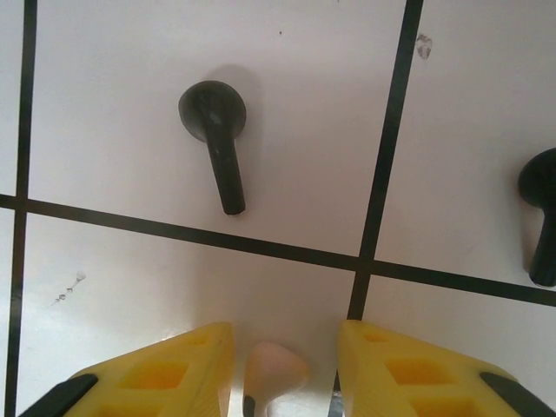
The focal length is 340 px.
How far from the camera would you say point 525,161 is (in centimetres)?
8.2

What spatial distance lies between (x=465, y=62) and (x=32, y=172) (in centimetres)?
11.9

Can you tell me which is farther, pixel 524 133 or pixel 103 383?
pixel 524 133

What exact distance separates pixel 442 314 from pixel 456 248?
18mm

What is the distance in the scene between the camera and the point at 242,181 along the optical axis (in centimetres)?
9.1

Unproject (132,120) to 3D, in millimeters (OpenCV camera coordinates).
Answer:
(-39, -25, 92)

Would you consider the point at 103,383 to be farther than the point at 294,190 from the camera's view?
No

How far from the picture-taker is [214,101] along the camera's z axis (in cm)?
8.1

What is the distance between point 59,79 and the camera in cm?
9.3

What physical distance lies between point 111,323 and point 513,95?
0.404 feet

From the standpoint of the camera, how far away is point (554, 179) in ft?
0.242

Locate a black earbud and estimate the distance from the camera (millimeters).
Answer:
(216, 139), 82 millimeters

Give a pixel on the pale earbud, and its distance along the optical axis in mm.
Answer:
(274, 369), 89 mm

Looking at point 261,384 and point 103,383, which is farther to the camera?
point 261,384

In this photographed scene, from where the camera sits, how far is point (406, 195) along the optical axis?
3.41 inches

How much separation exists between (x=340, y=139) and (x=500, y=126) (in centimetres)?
3.8

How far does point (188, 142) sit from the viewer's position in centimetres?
9.1

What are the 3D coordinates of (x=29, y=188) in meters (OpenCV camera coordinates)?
(-0.072, -0.007, 0.098)

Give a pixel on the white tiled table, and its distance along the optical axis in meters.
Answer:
[113,277], 0.099 meters

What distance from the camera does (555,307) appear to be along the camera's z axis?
86 mm
